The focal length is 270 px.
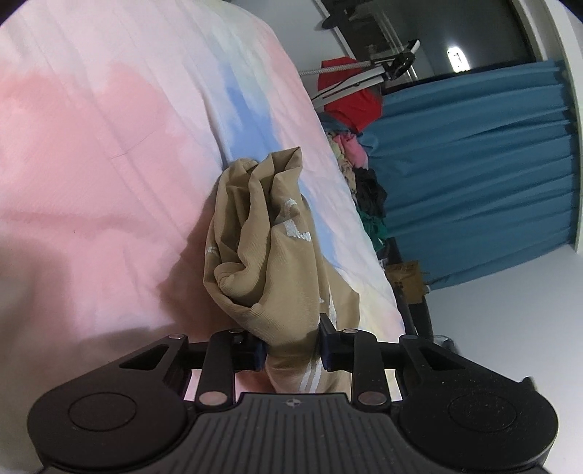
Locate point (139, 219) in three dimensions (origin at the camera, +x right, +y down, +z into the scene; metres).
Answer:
(-0.091, -0.020, 0.144)

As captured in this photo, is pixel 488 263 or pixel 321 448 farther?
pixel 488 263

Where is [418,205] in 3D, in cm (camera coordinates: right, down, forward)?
(87.8, -33.3, 175.4)

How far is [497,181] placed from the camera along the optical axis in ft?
4.839

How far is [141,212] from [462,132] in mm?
1799

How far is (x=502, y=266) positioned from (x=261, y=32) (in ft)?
7.988

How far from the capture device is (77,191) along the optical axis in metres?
0.107

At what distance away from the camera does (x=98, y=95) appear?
0.123 meters

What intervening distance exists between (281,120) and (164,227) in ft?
1.062

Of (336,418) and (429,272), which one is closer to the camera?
(336,418)

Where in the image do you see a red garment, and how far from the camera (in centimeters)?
[350,98], 116.4 centimeters

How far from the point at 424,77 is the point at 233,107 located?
5.626ft

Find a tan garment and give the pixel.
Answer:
(266, 237)

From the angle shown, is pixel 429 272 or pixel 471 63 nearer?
pixel 471 63

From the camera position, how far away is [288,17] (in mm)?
1190

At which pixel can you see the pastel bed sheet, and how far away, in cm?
(109, 146), 13.1 cm

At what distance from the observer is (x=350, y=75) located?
3.418 ft

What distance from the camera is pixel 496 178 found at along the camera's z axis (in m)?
1.469

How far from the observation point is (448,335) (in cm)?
180.3

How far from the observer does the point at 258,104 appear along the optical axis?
34.6cm

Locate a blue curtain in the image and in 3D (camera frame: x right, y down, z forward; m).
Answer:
(474,182), at (1.253, -0.489, 1.551)
